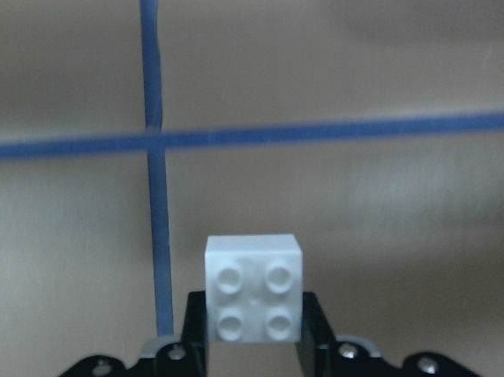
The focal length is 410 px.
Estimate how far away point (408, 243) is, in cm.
23.6
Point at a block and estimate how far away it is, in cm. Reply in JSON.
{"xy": [253, 271], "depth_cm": 13.7}
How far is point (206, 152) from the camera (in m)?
0.24
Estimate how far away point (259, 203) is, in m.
0.24
